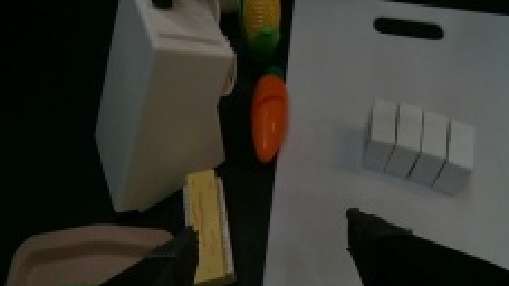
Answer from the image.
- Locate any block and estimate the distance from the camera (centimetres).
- <159, 81>, 24.1 cm
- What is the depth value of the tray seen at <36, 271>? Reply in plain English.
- Maybe 29.8 cm.
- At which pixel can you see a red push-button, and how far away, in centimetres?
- I can't answer that: there isn't a red push-button in the photo.
